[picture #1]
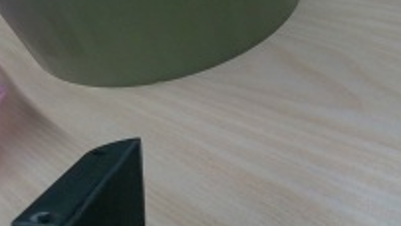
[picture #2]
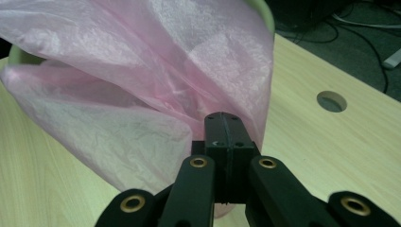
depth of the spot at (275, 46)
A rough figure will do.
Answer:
46 centimeters.
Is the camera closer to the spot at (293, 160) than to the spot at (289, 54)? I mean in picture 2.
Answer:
Yep.
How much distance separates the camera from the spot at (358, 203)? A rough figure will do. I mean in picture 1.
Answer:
14 centimeters.
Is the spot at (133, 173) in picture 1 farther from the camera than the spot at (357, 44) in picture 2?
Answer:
Nope.
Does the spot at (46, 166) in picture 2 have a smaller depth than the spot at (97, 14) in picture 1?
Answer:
Nope.
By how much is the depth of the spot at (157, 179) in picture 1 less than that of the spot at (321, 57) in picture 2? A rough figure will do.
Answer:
127 centimeters.
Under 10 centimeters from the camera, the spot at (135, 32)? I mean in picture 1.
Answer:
Nope.
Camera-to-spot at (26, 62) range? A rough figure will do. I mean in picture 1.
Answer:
25 centimeters.
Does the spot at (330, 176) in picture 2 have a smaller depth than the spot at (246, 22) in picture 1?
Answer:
Nope.
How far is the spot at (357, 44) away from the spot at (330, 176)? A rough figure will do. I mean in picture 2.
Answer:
167 centimeters.
